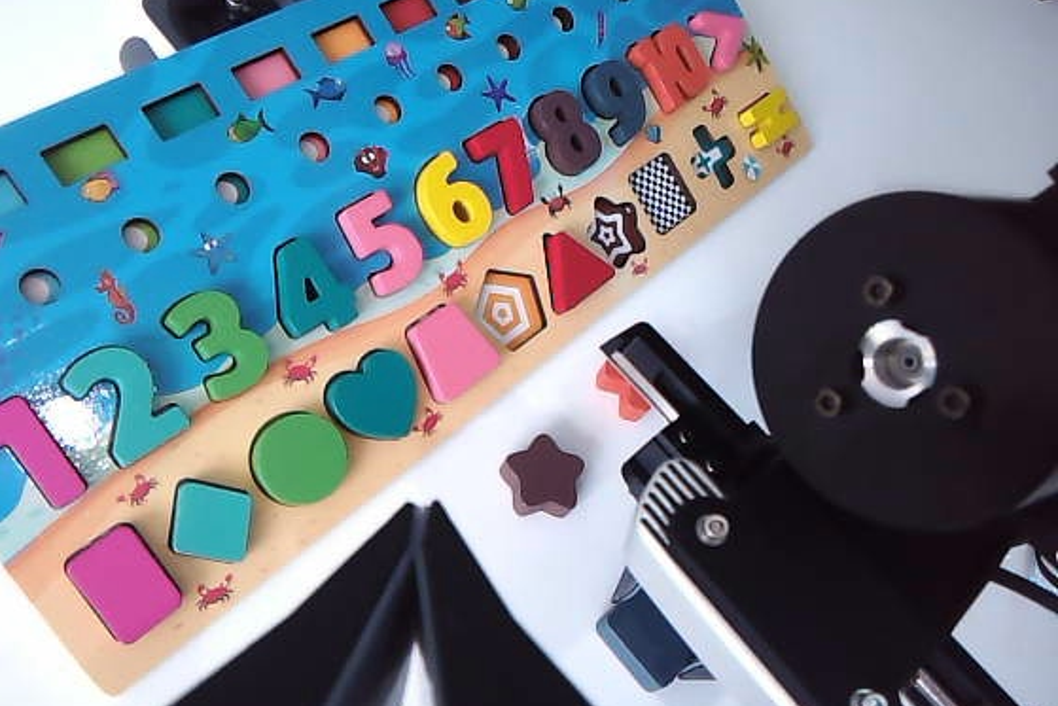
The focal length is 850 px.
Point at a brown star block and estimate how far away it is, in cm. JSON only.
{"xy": [542, 474], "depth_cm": 34.9}
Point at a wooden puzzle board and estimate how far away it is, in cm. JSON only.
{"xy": [176, 195], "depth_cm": 31.2}
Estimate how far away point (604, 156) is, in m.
0.406
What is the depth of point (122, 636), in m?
0.283
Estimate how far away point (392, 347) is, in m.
0.343
